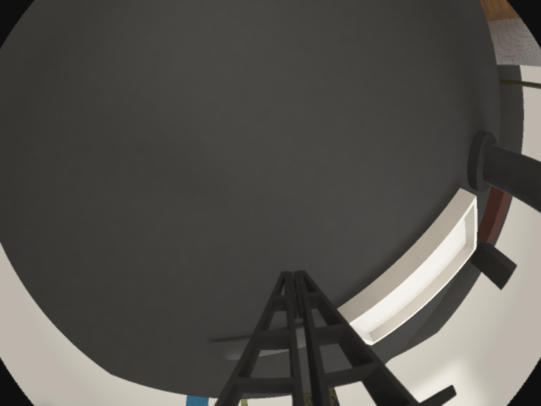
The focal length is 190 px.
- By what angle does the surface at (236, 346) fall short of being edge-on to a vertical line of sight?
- 89 deg
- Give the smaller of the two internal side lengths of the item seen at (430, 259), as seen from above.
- 12.4 cm
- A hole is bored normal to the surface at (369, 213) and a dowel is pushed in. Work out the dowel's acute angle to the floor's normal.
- 0 deg
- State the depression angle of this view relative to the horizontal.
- 67 deg
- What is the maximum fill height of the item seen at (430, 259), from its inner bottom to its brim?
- 2.2 cm
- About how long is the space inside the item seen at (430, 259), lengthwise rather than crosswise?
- 23.6 cm
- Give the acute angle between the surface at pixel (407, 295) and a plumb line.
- 90 deg
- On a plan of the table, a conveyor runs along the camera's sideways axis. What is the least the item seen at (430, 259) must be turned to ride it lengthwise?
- 44 deg
